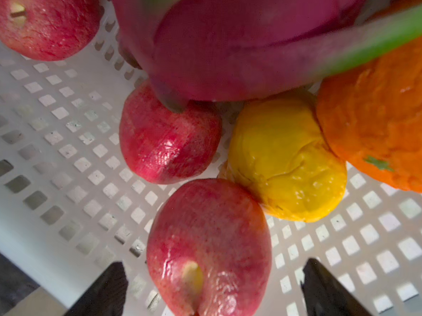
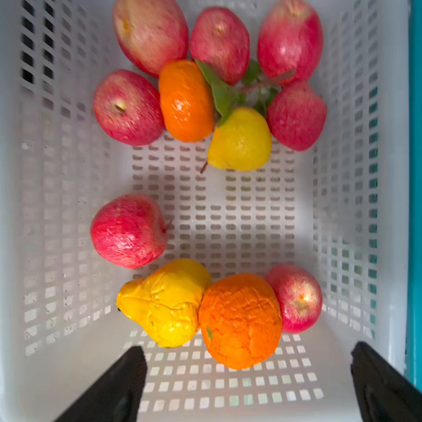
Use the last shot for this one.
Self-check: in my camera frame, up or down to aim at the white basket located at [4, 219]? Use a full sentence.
In the gripper's camera frame, the direction toward the white basket located at [4, 219] is up.

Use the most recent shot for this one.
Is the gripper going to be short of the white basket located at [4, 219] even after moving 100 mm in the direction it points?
Nope

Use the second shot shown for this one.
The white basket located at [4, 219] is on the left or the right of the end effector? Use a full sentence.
To line up with the white basket located at [4, 219], the gripper must shift left.

